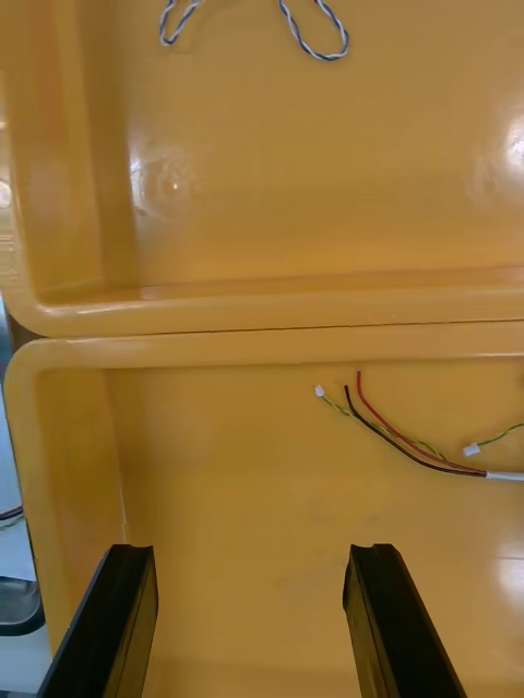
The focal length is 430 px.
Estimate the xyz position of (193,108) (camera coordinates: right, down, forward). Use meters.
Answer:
(-0.032, -0.131, 0.232)

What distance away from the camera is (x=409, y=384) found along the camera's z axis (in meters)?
0.247

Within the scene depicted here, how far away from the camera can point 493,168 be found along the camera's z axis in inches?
8.66

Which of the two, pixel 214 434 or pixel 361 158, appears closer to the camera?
pixel 361 158

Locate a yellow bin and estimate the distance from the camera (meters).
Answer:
[66, 458], 0.225 meters

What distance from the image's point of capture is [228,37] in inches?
8.77

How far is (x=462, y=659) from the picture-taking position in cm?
27.7

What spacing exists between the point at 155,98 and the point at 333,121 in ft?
0.321

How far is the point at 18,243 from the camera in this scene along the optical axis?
0.192m

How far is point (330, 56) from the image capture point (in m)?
0.217

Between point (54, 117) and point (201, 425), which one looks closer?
point (54, 117)

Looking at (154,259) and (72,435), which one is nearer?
(72,435)

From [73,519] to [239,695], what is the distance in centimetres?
19.3

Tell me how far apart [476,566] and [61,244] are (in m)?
0.304

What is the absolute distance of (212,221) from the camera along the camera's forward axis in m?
0.244

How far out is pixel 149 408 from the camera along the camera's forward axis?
0.270 meters

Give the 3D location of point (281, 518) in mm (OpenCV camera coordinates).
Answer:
(18, 108, 273)

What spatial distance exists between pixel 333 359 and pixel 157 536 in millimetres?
186
